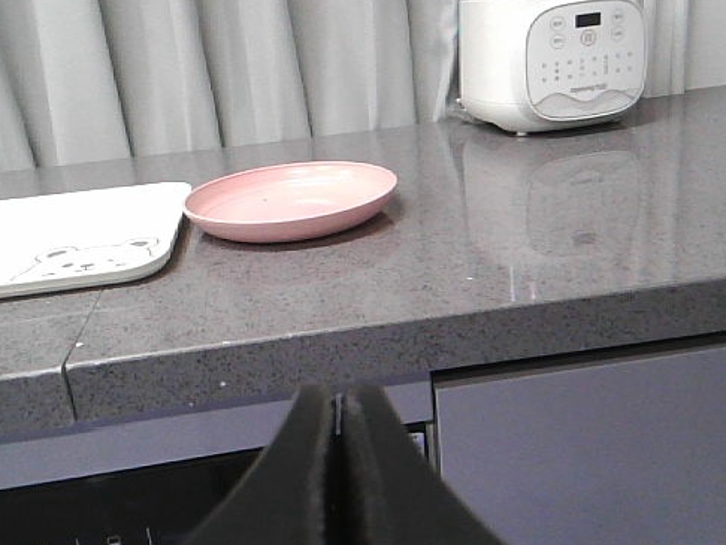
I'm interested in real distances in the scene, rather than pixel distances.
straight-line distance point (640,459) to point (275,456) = 51.7 cm.
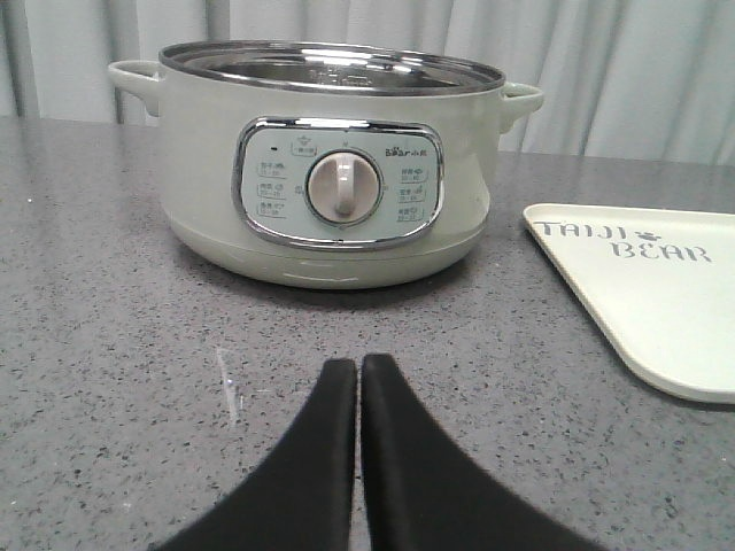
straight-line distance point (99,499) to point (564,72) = 69.3 cm.
